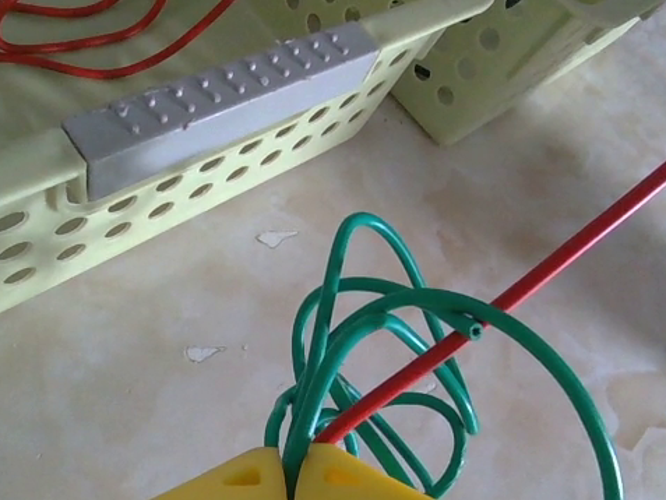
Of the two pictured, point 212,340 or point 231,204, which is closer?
point 212,340

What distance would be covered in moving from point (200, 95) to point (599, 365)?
202 millimetres

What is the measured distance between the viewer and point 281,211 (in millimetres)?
209

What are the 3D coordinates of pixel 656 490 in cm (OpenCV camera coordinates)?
(12.4, 9.3, 21.6)

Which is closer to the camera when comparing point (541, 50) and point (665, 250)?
point (541, 50)

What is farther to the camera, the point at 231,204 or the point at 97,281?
the point at 231,204

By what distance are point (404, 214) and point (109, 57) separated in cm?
13.1

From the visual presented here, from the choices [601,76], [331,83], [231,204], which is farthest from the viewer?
[601,76]

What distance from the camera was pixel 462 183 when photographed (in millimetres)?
255

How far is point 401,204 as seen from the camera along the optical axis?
234 mm

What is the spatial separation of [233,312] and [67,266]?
0.055 m

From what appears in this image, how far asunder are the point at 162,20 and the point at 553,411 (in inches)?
8.65

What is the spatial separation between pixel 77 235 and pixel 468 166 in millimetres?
180

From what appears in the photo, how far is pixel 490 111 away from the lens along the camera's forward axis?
25.1 cm

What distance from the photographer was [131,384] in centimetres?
15.8

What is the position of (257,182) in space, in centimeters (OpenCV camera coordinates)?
(-2.8, -2.5, 20.4)

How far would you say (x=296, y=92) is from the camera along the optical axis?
126 millimetres

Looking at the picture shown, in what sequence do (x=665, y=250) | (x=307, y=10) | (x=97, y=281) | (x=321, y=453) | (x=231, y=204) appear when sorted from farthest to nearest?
(x=665, y=250)
(x=307, y=10)
(x=231, y=204)
(x=97, y=281)
(x=321, y=453)

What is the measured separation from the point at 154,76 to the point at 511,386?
7.13 inches

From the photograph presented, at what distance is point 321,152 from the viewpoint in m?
0.231

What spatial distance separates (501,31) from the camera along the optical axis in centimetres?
20.7

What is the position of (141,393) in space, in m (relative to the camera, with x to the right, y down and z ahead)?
(-0.057, 0.043, 0.158)

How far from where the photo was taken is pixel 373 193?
0.231 metres
